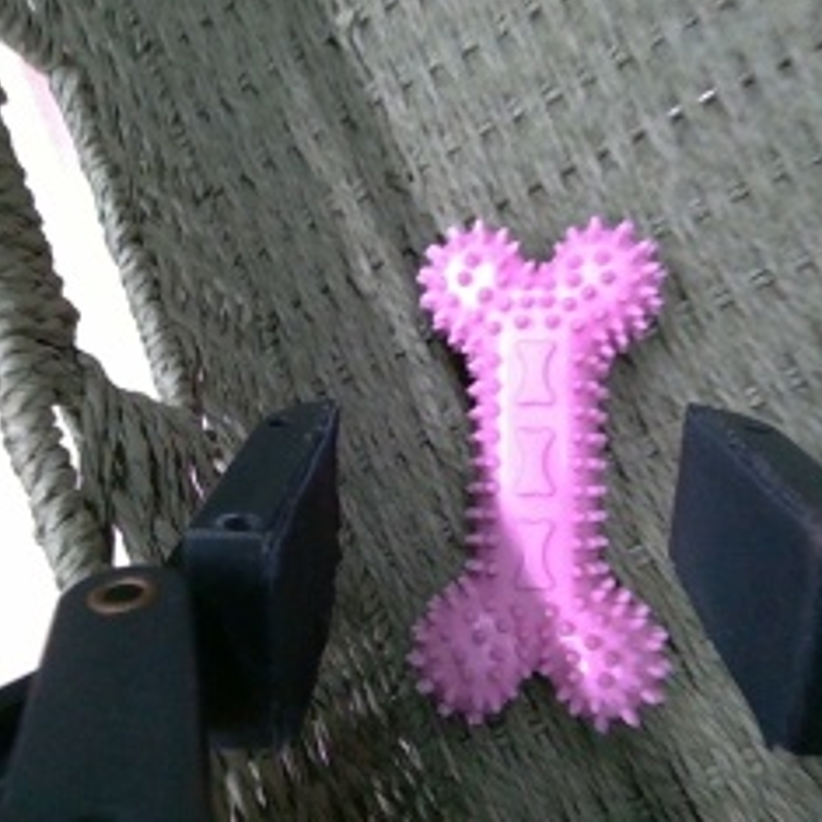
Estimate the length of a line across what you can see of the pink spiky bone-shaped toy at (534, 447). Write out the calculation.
Real span ≈ 9.2 cm
Opposite edges: (531, 265), (538, 670)
Apparent span = √((538 - 531)² + (670 - 265)²) = 405 px
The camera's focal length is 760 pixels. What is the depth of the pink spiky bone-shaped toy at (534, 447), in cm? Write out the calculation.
Depth = focal length × real span / apparent span = 760 × 9.2 / 405 = 17.3 cm
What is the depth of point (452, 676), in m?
0.169
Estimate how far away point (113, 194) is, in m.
0.157
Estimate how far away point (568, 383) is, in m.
0.174
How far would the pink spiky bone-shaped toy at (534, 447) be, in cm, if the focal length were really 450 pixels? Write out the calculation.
Depth = focal length × real span / apparent span = 450 × 9.2 / 405 = 10.2 cm
